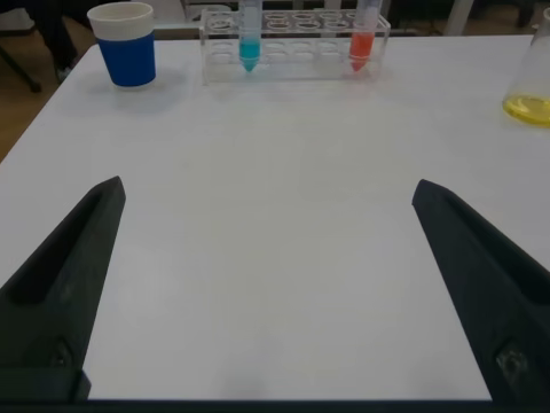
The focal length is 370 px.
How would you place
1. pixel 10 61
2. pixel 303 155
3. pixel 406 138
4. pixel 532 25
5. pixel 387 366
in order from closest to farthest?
pixel 387 366, pixel 303 155, pixel 406 138, pixel 10 61, pixel 532 25

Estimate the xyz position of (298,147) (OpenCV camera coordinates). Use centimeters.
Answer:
(2.4, -6.3, 39.9)

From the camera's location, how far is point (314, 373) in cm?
22.8

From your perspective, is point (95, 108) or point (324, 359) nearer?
point (324, 359)

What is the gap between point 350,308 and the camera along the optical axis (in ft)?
0.86

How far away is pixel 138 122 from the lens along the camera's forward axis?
1.386 feet

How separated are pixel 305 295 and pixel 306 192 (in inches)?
4.34

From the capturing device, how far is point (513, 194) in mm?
360

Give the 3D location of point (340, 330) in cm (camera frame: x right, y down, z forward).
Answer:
(4.3, 8.2, 24.9)

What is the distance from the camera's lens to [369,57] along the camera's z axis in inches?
19.68

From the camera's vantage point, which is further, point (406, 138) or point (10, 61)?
point (10, 61)

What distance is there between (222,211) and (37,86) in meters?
2.15

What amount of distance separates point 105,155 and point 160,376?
0.805 ft

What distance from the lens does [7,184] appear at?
334 mm

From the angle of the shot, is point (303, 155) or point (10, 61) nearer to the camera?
point (303, 155)

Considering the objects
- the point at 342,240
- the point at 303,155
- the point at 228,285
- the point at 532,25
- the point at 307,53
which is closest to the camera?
the point at 228,285

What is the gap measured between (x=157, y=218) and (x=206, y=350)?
12.8cm

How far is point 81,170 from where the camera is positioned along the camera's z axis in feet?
1.16

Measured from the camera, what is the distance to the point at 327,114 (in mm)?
450

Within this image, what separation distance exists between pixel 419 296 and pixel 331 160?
0.16m

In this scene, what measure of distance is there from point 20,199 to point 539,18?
3.89 meters

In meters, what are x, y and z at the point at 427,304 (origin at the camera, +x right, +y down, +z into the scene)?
(0.106, 0.068, 0.268)

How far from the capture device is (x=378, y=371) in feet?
0.76
